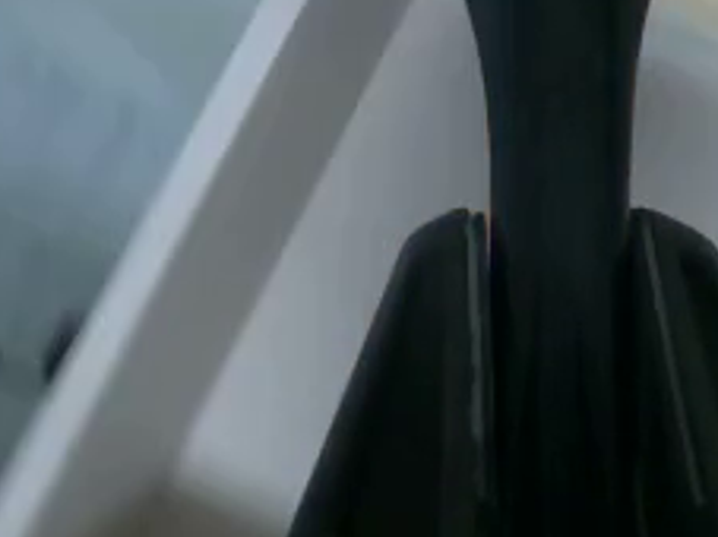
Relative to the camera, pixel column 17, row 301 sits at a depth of 106 cm.
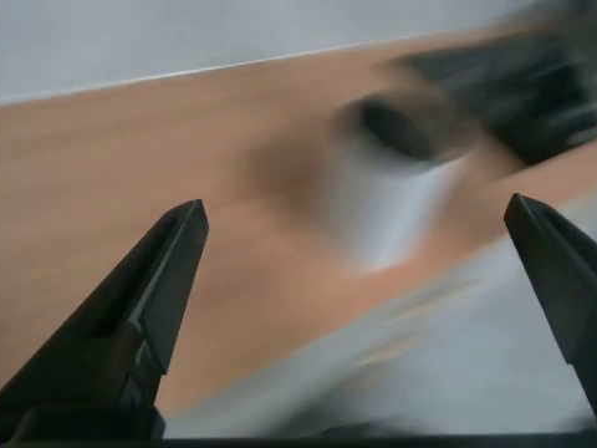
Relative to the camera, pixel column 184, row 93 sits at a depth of 78 cm.
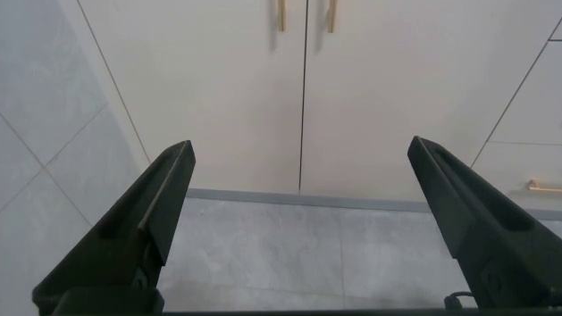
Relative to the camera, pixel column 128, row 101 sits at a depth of 65 cm.
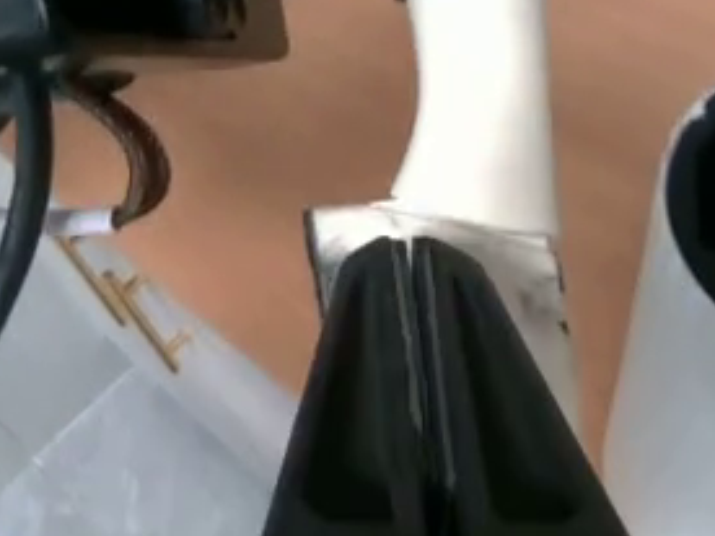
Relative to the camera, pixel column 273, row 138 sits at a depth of 64 cm.
